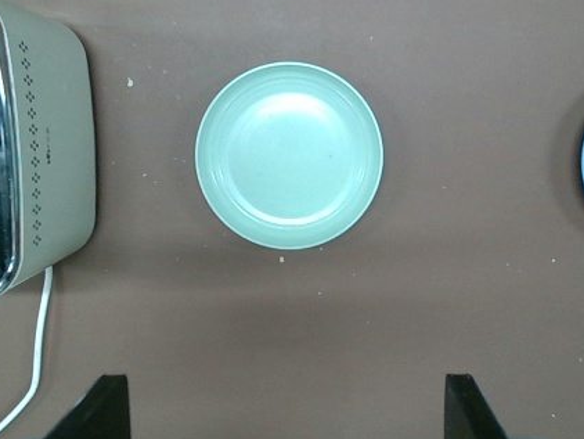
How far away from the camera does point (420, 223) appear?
603 mm

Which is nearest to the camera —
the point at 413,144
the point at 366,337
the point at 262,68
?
the point at 262,68

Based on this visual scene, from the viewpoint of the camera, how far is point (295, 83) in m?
0.563

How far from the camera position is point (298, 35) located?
566 millimetres

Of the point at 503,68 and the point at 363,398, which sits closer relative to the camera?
the point at 503,68

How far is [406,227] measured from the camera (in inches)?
23.78

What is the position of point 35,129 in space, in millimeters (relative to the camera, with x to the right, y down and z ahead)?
(-212, -75, 451)

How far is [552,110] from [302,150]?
284 millimetres

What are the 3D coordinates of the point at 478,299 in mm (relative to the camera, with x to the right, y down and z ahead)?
(217, 93, 618)

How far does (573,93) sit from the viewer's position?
22.53 inches

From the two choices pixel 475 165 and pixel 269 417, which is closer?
pixel 475 165

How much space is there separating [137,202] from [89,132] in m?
0.092

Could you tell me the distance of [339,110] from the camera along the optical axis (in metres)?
0.567

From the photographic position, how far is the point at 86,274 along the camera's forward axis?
620 millimetres

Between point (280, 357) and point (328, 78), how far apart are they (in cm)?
32.2

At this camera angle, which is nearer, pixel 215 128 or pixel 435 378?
pixel 215 128

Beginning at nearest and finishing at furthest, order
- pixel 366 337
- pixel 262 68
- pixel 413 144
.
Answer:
pixel 262 68
pixel 413 144
pixel 366 337

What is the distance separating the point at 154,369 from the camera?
639 mm

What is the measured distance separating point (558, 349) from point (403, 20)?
16.72 inches

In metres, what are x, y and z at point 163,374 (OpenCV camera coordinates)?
(-0.147, 0.178, 0.640)

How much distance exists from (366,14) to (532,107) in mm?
212

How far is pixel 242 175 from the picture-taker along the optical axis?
588mm

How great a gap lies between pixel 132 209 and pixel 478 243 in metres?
0.392
